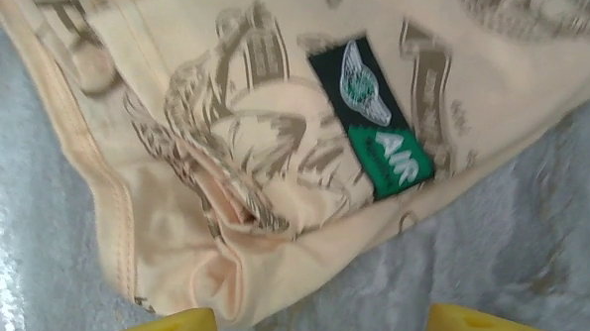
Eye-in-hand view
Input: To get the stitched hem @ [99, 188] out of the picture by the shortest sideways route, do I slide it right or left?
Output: left
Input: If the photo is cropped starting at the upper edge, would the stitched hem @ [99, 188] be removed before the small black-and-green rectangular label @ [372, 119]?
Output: no
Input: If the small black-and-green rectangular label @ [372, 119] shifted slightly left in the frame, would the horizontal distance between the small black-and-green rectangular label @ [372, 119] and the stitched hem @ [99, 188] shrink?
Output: yes
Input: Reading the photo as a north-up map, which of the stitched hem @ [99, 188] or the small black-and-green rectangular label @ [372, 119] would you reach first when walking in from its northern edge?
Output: the small black-and-green rectangular label
